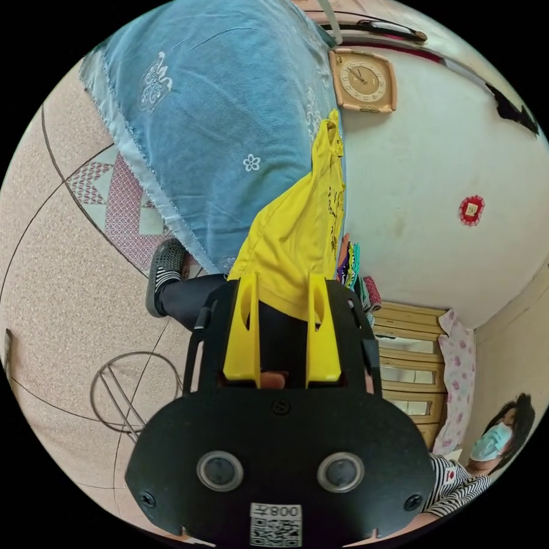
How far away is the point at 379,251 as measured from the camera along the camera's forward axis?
5.883 ft

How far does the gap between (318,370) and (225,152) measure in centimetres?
31.1

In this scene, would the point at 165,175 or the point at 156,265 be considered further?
the point at 156,265

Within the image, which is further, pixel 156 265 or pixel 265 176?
pixel 156 265

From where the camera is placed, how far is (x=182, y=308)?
0.437 m

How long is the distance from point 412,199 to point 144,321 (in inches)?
86.50

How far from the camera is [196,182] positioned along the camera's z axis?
29.9cm

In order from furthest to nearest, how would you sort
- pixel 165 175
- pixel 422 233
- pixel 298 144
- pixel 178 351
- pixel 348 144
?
pixel 422 233 > pixel 348 144 > pixel 178 351 > pixel 165 175 > pixel 298 144

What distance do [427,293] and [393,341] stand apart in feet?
3.055

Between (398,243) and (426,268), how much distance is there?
0.627 m

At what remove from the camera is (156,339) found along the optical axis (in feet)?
2.376

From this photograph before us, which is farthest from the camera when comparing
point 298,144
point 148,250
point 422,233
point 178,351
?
point 422,233

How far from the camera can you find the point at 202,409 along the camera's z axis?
0.143 feet

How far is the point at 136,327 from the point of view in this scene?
0.620 meters

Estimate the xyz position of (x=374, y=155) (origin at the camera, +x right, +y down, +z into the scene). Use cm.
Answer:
(81.5, -99.4, 103.0)

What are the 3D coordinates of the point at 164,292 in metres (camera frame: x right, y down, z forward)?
(-0.405, 0.062, 0.541)

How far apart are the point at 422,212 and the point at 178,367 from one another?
7.856 ft

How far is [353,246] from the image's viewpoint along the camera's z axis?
169.7 centimetres

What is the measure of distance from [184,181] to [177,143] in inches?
3.57

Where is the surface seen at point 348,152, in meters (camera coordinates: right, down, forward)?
(0.613, -1.030, 1.106)

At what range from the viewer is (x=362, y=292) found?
1.960 metres

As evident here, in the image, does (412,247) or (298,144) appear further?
(412,247)

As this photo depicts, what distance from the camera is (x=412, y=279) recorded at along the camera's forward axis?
187.3 cm
